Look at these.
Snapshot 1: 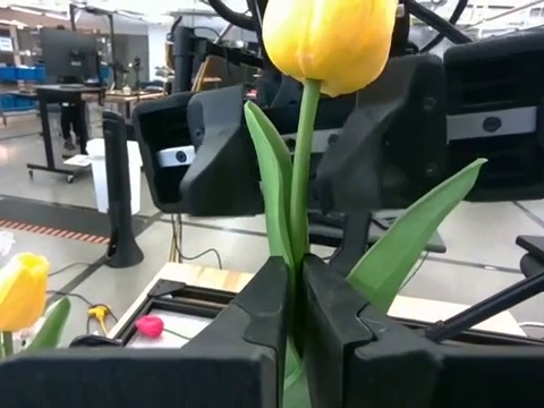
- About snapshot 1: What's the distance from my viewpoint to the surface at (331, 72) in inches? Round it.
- 4 inches.
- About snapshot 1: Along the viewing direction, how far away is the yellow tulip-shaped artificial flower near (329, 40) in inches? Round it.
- 4 inches.
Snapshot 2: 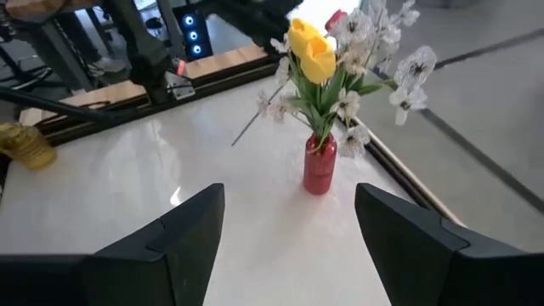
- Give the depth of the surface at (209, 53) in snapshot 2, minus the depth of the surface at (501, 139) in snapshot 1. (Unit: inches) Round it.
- 87 inches.
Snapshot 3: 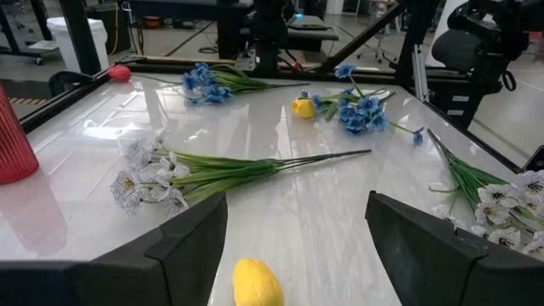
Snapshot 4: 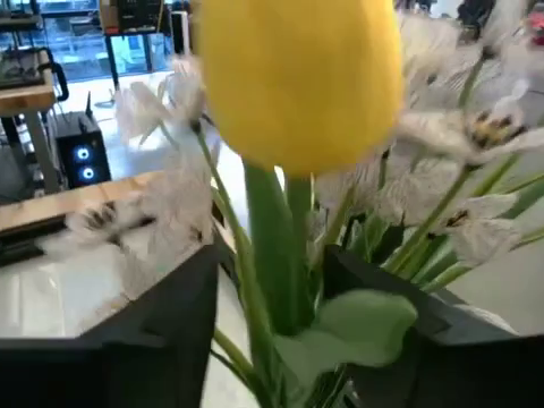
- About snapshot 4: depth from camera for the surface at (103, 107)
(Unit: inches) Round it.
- 145 inches.
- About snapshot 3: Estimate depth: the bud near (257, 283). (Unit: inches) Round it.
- 8 inches.
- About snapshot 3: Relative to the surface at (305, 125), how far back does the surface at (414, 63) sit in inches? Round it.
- 8 inches.
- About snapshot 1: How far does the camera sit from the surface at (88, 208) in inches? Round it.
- 133 inches.
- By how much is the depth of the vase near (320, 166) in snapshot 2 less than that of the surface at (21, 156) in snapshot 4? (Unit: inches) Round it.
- 74 inches.
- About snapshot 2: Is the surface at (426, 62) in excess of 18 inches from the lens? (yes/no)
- No.
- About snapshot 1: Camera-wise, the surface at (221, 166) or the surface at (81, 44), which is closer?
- The surface at (221, 166).
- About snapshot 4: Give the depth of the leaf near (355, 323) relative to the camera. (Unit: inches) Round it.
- 3 inches.
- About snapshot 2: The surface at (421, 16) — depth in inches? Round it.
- 110 inches.
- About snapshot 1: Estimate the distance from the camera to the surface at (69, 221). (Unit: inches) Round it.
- 121 inches.
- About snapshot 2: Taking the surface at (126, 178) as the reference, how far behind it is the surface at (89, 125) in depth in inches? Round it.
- 4 inches.
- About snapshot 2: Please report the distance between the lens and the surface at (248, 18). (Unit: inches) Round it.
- 17 inches.
